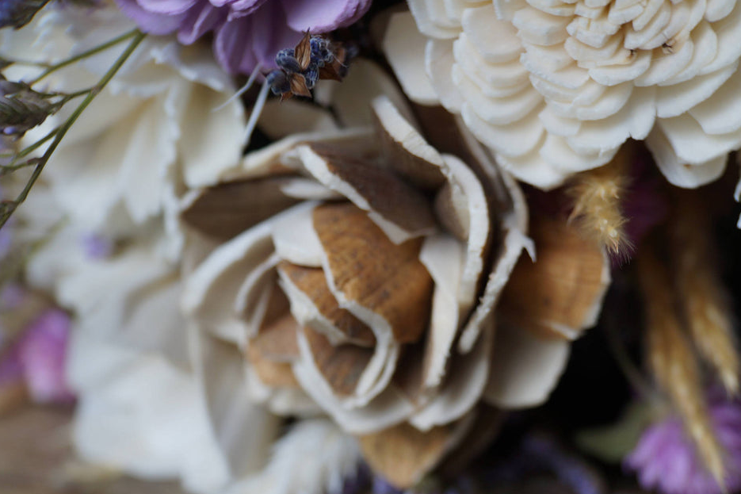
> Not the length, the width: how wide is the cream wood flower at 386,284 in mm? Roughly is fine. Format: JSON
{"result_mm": 55}
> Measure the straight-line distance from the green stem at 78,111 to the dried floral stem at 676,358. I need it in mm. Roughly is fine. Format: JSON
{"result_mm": 90}
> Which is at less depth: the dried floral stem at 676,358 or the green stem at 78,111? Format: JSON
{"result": "green stem"}
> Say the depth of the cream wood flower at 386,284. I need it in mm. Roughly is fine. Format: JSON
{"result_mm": 115}
